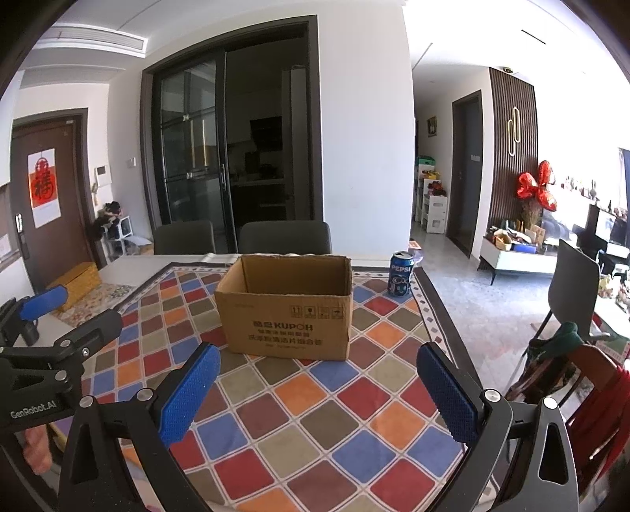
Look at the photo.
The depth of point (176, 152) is 1.60 m.
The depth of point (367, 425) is 0.31 m.
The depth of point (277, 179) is 3.34 m.
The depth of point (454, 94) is 2.32 m.
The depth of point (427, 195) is 3.43 m.
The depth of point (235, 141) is 3.27 m.
